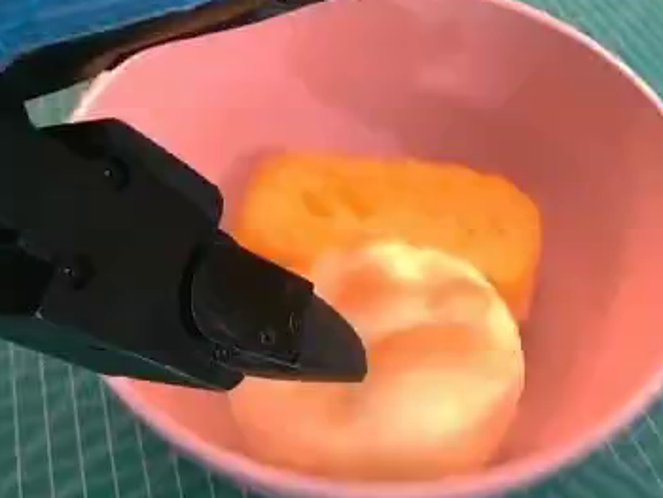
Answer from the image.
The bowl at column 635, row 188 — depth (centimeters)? 24.9cm.
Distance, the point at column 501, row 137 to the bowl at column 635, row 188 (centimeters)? 6.4cm.
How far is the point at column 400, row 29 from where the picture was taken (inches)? 11.5in.
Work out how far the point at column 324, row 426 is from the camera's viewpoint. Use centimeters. 19.9cm.
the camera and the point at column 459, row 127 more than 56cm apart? Nope.
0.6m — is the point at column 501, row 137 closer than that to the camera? Yep.
